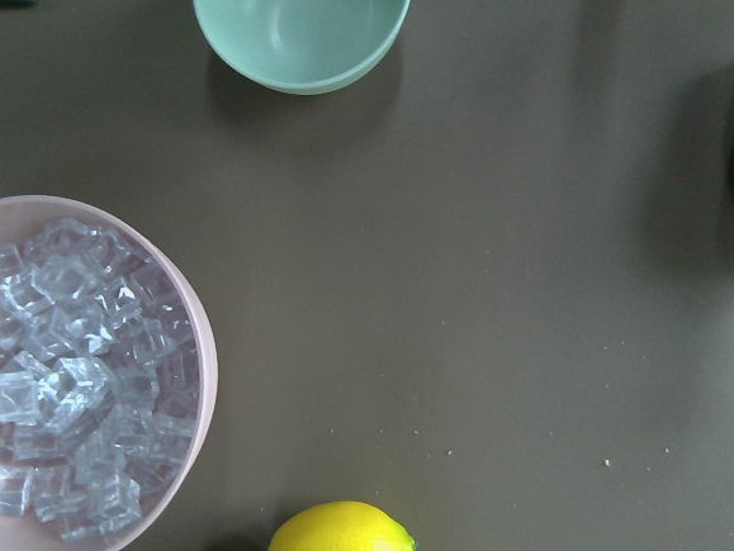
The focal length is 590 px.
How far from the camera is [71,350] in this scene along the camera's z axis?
34.9 cm

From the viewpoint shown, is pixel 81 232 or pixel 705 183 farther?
pixel 705 183

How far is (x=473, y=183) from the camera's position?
1.275ft

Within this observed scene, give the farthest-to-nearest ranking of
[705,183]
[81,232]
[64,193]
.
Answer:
1. [64,193]
2. [705,183]
3. [81,232]

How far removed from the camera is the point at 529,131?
1.269ft

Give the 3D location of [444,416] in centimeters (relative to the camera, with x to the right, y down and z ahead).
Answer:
(5.0, 9.1, 38.1)

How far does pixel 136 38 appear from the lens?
0.421 m

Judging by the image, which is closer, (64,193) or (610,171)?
(610,171)

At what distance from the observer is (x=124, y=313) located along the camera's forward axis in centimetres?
34.2

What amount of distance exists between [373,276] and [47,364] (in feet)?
0.680

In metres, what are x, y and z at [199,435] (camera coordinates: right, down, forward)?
(-0.089, 0.085, 0.314)

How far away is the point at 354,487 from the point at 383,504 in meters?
0.022

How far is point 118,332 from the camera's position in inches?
13.54

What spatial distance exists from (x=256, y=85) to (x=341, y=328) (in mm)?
180

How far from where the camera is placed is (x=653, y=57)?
382 mm

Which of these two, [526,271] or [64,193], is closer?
[526,271]

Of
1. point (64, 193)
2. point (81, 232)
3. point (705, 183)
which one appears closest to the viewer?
point (81, 232)

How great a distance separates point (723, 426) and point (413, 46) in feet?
1.035

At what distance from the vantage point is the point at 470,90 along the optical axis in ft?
1.288

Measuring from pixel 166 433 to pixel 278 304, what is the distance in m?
0.107

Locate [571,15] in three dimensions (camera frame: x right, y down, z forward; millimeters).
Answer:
(136, -173, 389)

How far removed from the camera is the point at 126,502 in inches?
13.46

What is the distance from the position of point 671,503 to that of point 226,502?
0.284 metres
